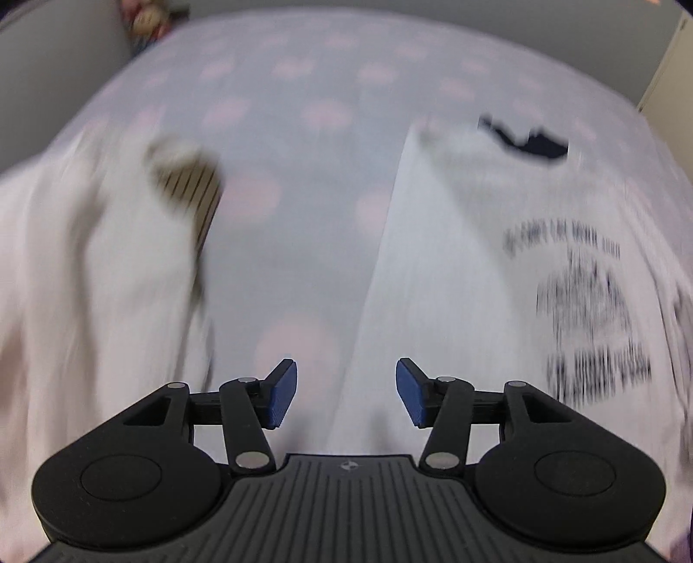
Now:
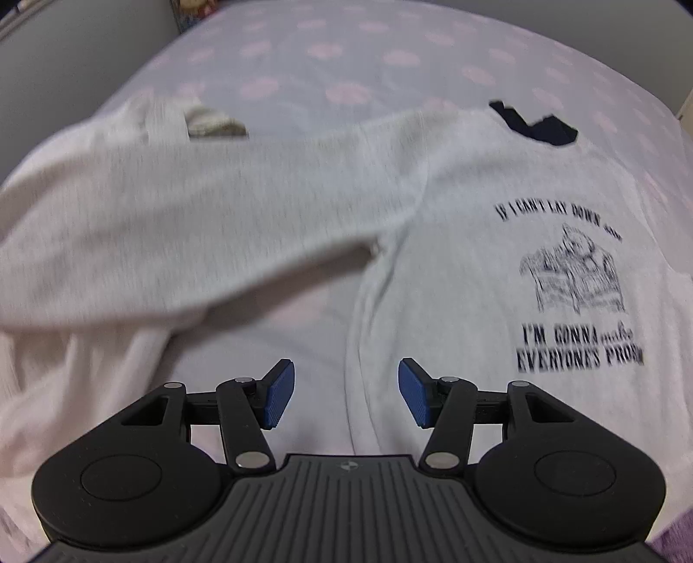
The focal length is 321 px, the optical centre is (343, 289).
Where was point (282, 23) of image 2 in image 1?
[244, 41]
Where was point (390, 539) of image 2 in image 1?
on the gripper
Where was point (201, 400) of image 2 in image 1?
on the gripper
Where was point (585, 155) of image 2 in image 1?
[575, 167]
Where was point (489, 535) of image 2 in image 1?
on the gripper
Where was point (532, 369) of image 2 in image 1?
hidden
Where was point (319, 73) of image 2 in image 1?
[291, 93]
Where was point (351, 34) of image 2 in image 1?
[320, 50]
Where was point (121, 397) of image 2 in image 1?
hidden
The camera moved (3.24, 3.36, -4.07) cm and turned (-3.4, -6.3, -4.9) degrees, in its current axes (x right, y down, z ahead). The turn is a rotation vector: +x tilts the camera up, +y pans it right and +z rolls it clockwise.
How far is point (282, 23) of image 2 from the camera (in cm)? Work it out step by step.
In image 1: (244, 41)
Lens distortion: too large to triangulate
Depth ≈ 57.7 cm
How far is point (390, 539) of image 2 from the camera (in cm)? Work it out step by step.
In image 1: it moves with the camera, so can't triangulate
Depth ≈ 4.0 cm
